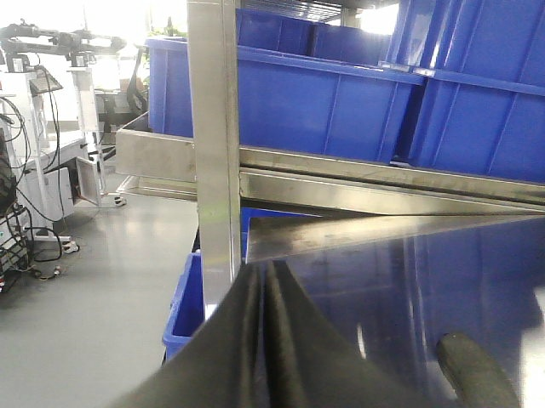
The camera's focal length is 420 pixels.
Give me the range from the camera to the spot at pixel <532, 55>. Roughly is fine. Tell me briefly.
Answer:
Estimated at 67 centimeters.
Q: distance between the spot at pixel <536, 217> and the spot at pixel <489, 189>? Roughly is fine. Tell me briefly.
Answer:
approx 8 centimeters
Compute the depth of the spot at pixel <272, 132> in camera coordinates. Roughly is fine. Tell me briefly.
Answer:
The camera is 74 centimeters from the spot at pixel <272, 132>.
I'd like the distance from the camera to the spot at pixel <31, 198>. Roughly is fine. Tell me briefly.
Answer:
Its depth is about 216 centimeters.
distance from the spot at pixel <343, 115> to the spot at pixel <272, 132>? Roughly is fine. Tell me briefly.
Answer:
~13 centimeters
